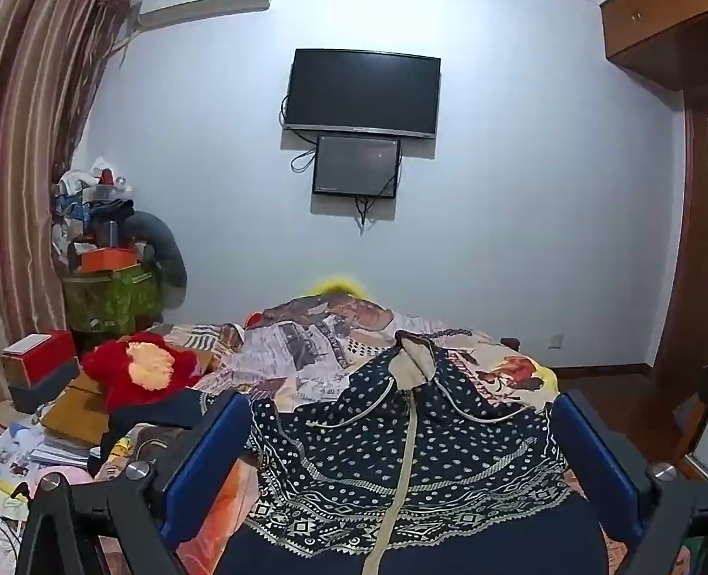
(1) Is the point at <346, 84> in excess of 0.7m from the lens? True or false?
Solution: true
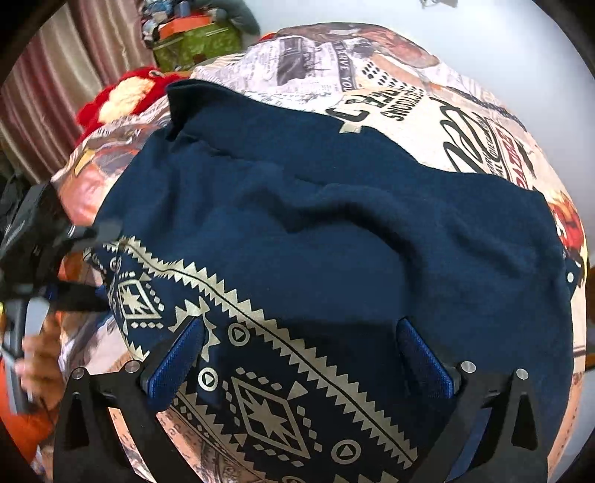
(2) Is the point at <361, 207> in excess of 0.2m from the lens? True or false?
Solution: false
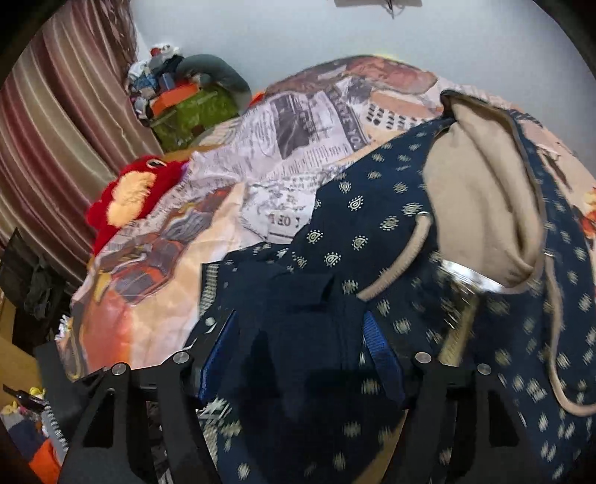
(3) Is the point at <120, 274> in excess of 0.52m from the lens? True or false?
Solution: false
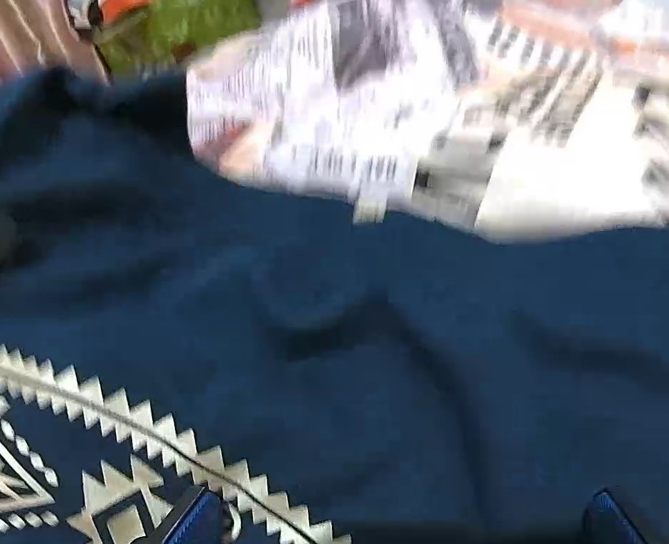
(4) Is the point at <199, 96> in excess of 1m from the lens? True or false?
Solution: false
